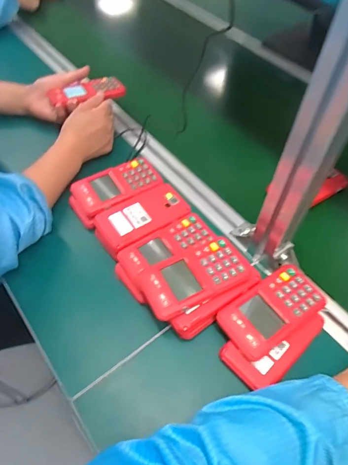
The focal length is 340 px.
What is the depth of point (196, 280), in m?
0.425
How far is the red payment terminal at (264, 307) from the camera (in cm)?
42.4
